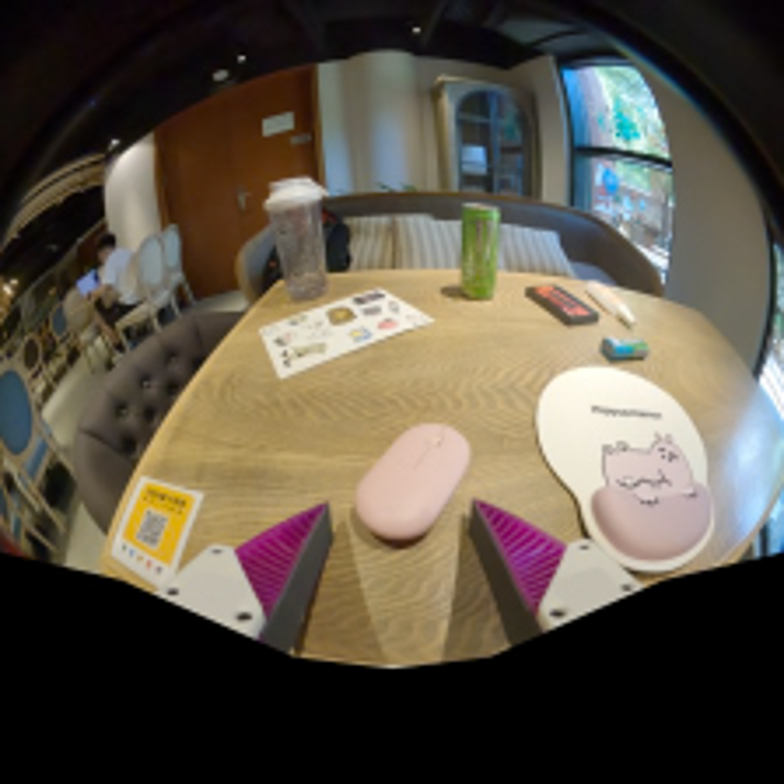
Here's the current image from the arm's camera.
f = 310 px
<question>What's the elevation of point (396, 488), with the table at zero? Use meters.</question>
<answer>0.023 metres</answer>
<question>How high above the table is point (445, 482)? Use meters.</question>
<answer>0.020 metres</answer>
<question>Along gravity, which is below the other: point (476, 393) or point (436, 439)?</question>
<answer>Point (476, 393)</answer>
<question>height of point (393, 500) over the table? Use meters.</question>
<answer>0.022 metres</answer>
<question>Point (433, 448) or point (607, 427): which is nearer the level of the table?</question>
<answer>Point (607, 427)</answer>
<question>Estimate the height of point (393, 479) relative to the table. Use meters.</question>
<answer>0.023 metres</answer>
